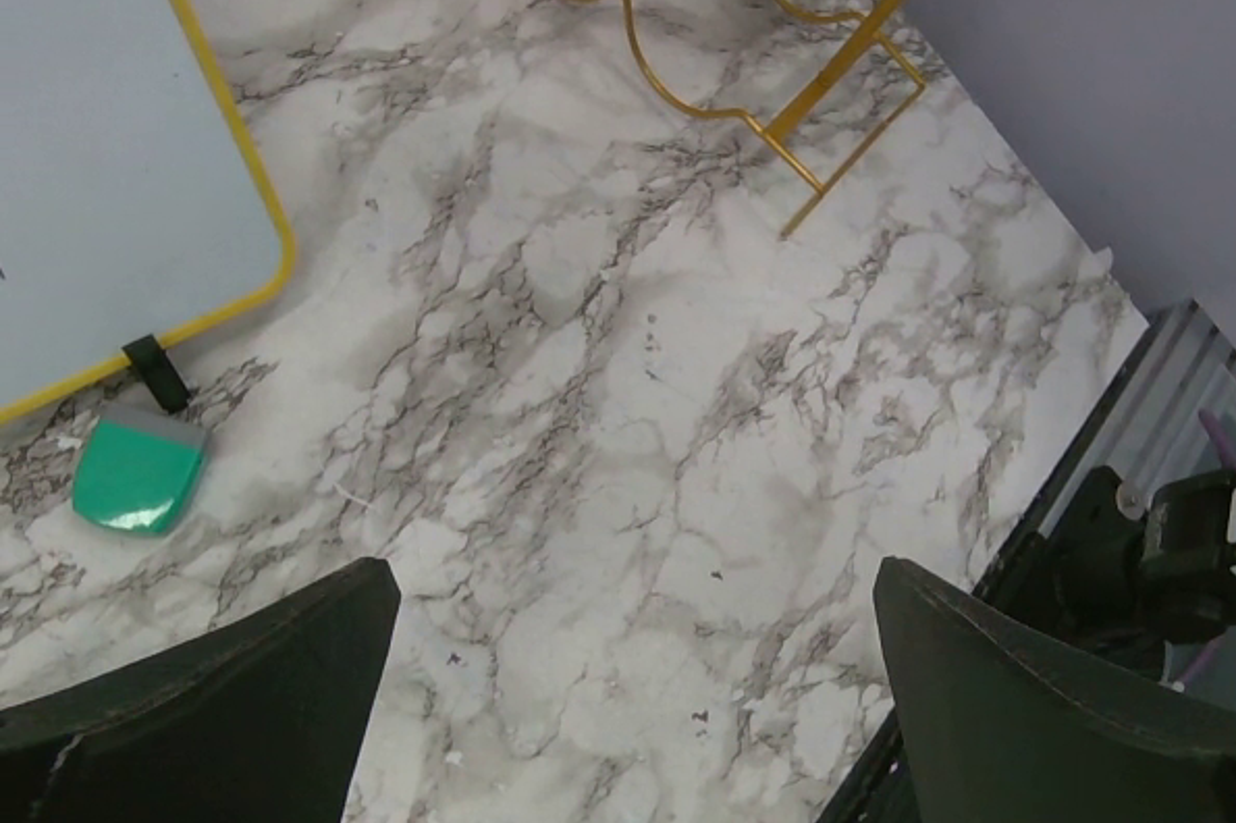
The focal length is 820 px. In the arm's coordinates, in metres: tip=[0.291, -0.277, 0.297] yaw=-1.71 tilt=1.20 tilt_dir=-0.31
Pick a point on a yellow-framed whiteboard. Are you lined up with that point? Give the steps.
Yellow-framed whiteboard: at (102, 154)
Spot straight below the gripper: (428, 669)
Error right in the image ~ -0.147 m
Error up in the image ~ 0.180 m
Image right, in the arm's axes = (cos(yaw), sin(yaw)) = (cos(-1.71), sin(-1.71)) = (-0.139, -0.990)
Image up, in the arm's axes = (-sin(yaw), cos(yaw)) = (0.990, -0.139)
Move = error right * image right + error up * image up = -0.147 * (-0.139, -0.990) + 0.180 * (0.990, -0.139) = (0.199, 0.121) m
Goal = tip + move = (0.291, -0.277) + (0.199, 0.121) = (0.490, -0.156) m
Length of the move = sqrt(0.199**2 + 0.121**2) = 0.233 m
Lined up (within 0.02 m)? 0.233 >= 0.02, so no
